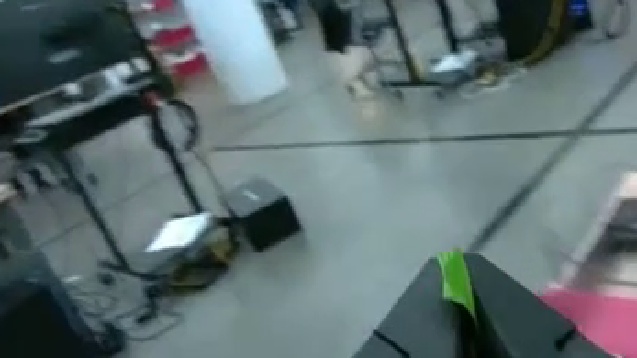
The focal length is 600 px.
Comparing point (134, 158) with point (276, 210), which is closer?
point (276, 210)

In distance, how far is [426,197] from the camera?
2.98 m

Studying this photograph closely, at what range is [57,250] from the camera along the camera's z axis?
157.94 inches

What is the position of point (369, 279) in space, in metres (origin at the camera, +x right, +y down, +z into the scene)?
(0.220, 0.421, 2.481)

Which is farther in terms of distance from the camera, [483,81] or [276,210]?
[483,81]

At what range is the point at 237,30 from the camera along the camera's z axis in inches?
197.42

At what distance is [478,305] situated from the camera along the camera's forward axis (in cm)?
8.3

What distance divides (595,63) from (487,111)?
0.84 meters

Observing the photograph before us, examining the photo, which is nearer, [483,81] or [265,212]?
[265,212]

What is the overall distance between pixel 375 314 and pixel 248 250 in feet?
3.89

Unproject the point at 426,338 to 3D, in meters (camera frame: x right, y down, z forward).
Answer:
(0.013, 0.020, 0.072)

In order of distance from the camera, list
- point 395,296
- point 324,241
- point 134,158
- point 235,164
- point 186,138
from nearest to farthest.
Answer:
point 395,296 < point 324,241 < point 186,138 < point 235,164 < point 134,158

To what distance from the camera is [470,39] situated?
15.626 feet

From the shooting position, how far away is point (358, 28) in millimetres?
5110

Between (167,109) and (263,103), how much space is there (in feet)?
7.09

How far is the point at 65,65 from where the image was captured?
2741mm

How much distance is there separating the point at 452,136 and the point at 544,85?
77.7cm

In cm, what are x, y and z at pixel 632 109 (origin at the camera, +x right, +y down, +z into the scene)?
(166.2, -37.1, 296.0)

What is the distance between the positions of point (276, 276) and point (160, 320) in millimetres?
587

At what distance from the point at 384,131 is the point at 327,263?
1.66m

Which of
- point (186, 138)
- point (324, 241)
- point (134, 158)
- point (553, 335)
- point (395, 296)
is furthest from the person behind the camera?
point (134, 158)

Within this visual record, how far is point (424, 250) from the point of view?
251.5cm

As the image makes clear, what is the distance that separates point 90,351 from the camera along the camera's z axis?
8.295 ft
